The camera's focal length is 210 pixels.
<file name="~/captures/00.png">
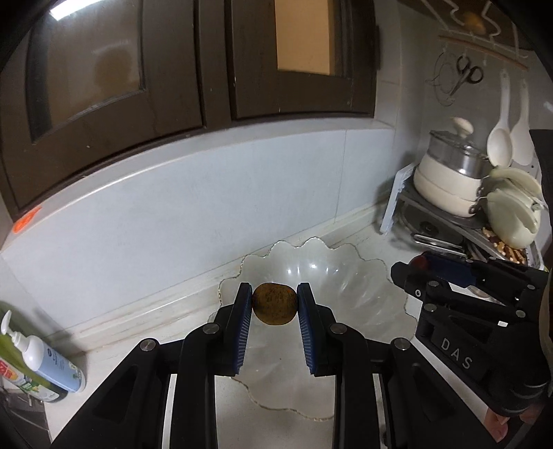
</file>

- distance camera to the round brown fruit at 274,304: 10.9 cm
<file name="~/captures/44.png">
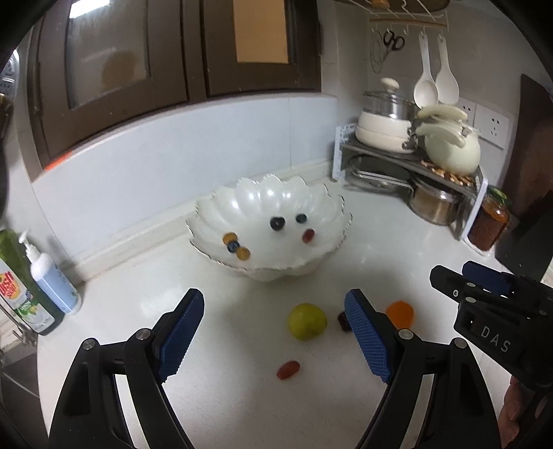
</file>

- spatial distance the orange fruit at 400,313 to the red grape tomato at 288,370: 16.2 cm
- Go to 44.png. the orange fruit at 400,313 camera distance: 23.2 cm
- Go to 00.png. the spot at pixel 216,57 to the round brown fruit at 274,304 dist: 31.0 cm
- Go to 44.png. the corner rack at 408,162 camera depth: 40.4 cm
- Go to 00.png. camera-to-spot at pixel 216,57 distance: 21.0 cm
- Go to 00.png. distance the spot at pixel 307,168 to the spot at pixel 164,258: 25.5 cm
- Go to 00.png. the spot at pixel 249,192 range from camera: 29.0 cm
